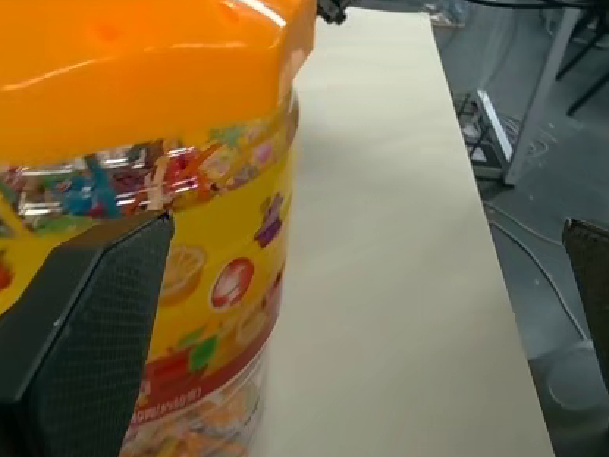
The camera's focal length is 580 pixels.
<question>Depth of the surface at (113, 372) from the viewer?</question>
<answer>approx. 0.076 meters</answer>
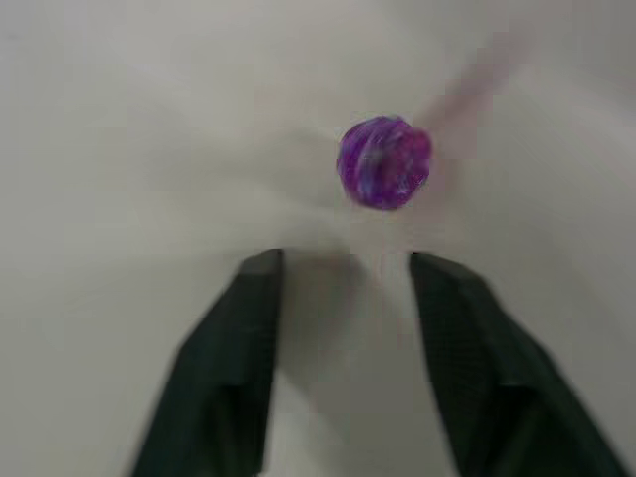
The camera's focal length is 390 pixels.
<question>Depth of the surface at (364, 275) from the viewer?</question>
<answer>approx. 0.109 meters</answer>
